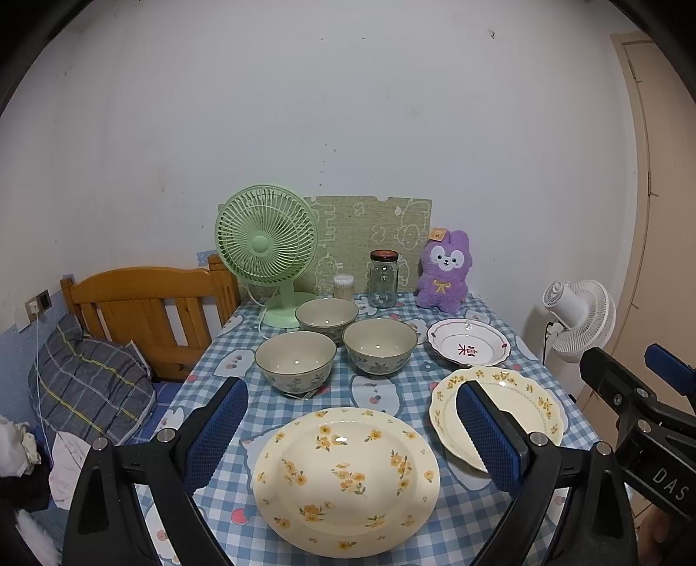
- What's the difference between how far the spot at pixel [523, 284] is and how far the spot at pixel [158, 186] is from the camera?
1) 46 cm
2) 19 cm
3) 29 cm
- 2)
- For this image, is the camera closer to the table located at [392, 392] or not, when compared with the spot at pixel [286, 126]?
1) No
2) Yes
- 2)
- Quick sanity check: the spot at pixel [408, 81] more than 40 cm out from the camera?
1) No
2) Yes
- 2)
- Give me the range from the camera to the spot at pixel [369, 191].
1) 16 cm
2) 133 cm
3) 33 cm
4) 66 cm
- 4)
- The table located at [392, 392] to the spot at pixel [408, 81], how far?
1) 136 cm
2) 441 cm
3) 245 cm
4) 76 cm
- 4)
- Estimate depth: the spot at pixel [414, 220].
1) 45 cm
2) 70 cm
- 2)
